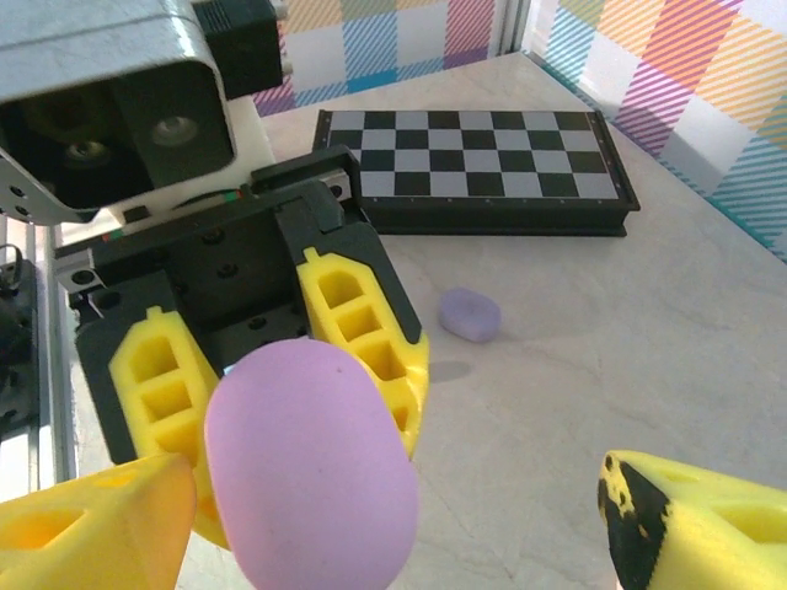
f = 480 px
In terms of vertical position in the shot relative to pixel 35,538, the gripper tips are further up.
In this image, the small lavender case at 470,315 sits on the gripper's right.
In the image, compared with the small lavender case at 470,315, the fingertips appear lower.
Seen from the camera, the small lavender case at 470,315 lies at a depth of 443 mm.
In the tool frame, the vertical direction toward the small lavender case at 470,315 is down.
